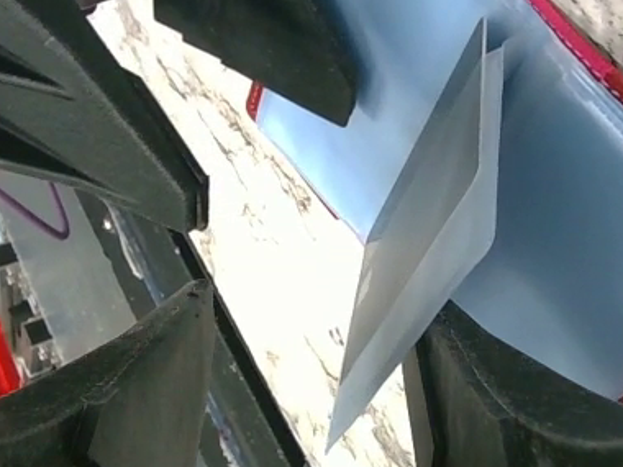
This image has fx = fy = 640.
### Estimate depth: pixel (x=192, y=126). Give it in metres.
0.303 metres

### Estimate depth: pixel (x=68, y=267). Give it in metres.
0.620 metres

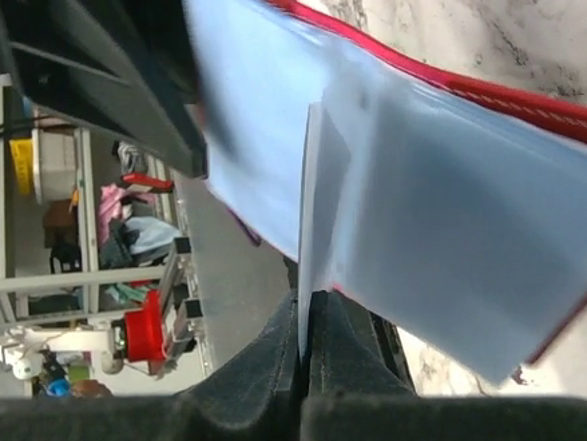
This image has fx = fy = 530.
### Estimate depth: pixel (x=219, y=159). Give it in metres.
0.197 metres

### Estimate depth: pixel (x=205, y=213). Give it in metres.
0.822 metres

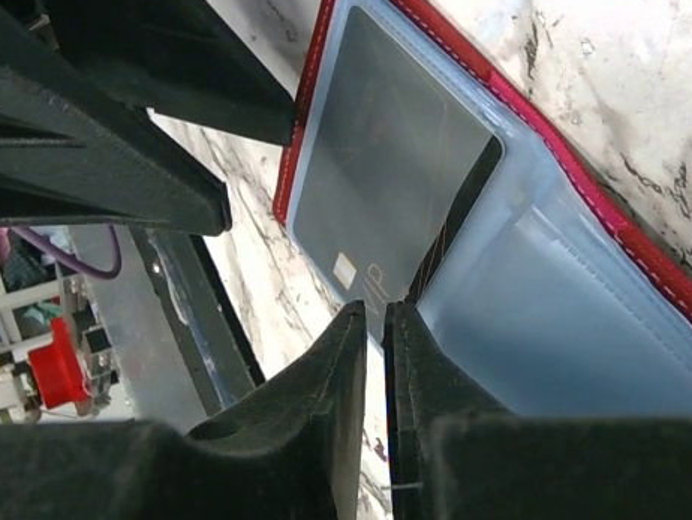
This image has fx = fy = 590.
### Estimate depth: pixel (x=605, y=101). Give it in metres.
0.101 metres

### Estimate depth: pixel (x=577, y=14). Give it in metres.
0.101 metres

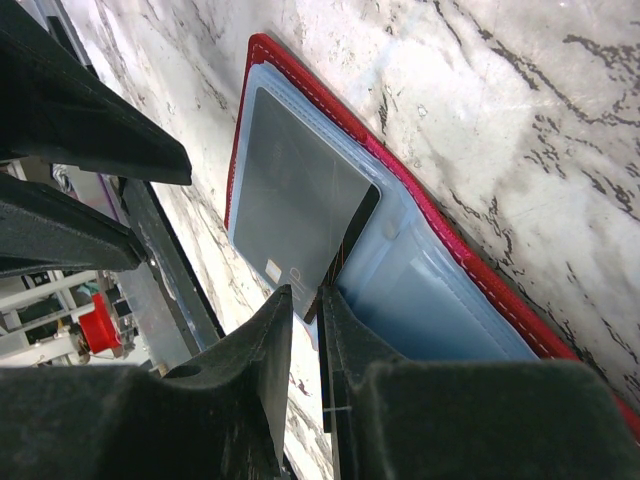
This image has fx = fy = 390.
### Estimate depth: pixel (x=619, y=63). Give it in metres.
0.063 metres

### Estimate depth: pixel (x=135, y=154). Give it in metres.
0.136 metres

